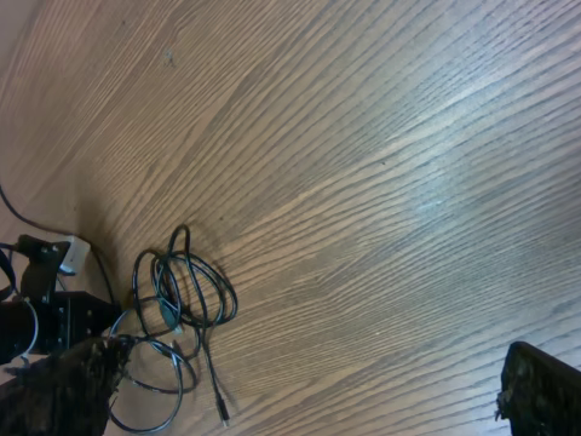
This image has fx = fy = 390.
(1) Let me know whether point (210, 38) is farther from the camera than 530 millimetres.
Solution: no
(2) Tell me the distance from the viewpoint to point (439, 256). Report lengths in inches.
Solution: ~11.9 inches
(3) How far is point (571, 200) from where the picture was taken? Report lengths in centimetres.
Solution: ~24.9 centimetres
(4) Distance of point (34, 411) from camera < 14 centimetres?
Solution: yes
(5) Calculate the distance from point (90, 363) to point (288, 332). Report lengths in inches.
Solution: ~12.8 inches
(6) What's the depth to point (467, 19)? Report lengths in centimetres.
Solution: ~26.0 centimetres
